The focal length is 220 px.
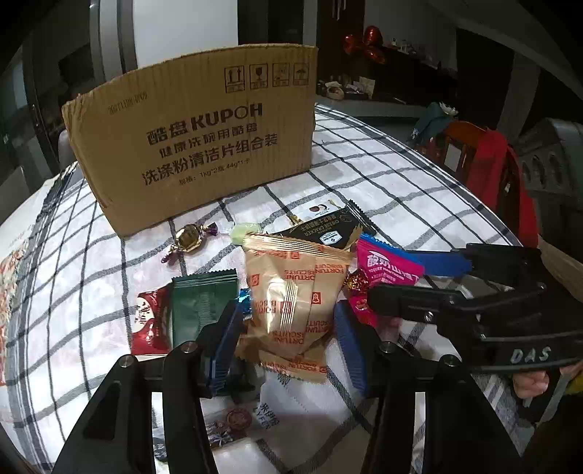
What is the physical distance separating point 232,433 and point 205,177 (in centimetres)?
20.4

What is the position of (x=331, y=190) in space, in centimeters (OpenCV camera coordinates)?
(4.7, -6.4, 24.0)

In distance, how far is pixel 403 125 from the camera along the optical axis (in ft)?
8.222

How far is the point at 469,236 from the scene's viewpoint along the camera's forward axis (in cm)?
20.1

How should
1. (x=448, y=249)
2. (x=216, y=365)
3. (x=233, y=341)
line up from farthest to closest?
(x=448, y=249)
(x=233, y=341)
(x=216, y=365)

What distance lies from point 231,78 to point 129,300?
19.9cm

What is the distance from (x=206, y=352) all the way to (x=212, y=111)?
174 mm

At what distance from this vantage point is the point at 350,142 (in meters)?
0.332

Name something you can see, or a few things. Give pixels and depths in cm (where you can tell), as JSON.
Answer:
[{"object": "clear wrapped bar", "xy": [233, 423]}, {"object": "cardboard box", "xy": [196, 135], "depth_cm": 16.0}, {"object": "dark green packet", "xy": [200, 310], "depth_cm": 13.7}, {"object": "red packet", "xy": [149, 325], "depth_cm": 12.0}, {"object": "gold wrapped candy", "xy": [187, 239], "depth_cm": 17.0}, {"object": "checked tablecloth", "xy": [382, 190], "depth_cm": 24.5}]

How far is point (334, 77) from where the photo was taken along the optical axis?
76.99 inches

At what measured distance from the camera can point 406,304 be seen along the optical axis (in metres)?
0.097

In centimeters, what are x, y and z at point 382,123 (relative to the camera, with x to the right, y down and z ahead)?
(122.3, -162.2, 242.4)

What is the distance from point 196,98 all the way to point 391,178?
244 millimetres

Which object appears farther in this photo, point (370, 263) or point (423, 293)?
point (370, 263)

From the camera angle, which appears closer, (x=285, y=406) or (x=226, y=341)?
(x=226, y=341)

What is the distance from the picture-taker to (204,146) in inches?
6.74

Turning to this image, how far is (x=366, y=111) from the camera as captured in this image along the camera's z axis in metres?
2.091

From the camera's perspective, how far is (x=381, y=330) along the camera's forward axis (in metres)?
0.136
